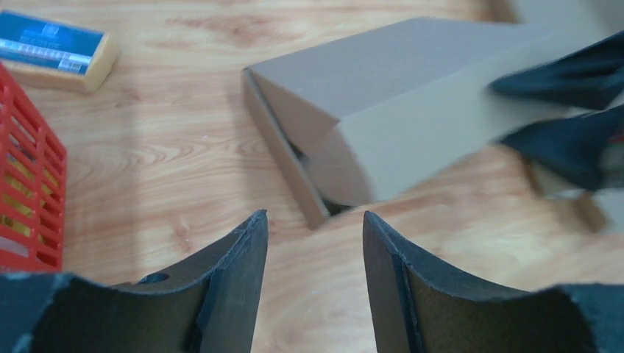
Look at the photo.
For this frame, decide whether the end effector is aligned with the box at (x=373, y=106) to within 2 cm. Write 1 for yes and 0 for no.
0
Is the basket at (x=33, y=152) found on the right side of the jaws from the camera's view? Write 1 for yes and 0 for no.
0
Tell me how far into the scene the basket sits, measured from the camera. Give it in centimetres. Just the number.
25.1
